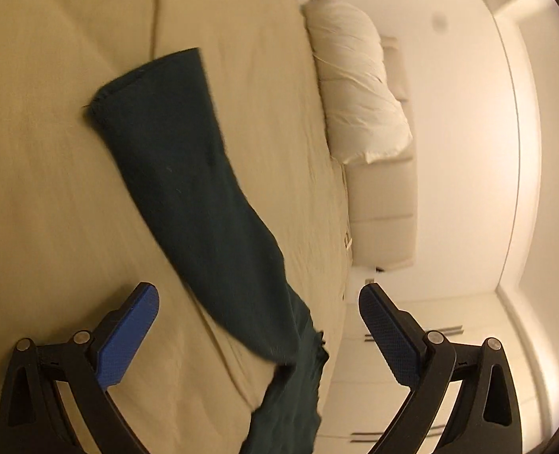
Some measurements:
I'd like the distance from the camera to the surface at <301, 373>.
The camera is 45.8 centimetres from the surface at <301, 373>.
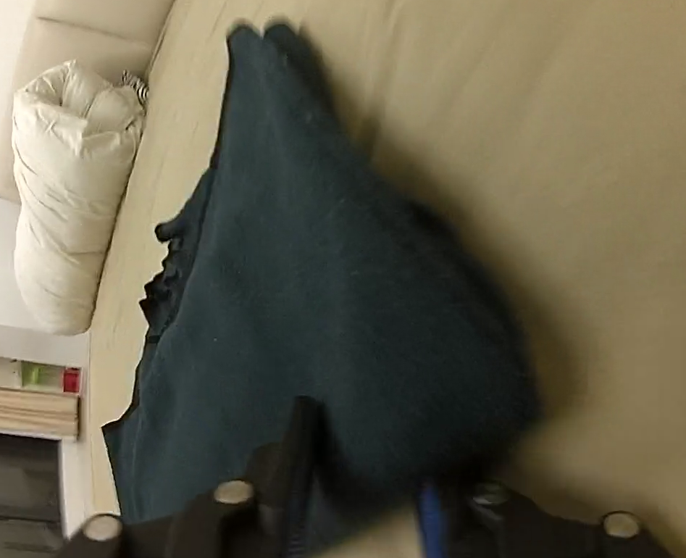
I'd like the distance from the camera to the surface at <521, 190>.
The camera is 13.5 centimetres from the surface at <521, 190>.
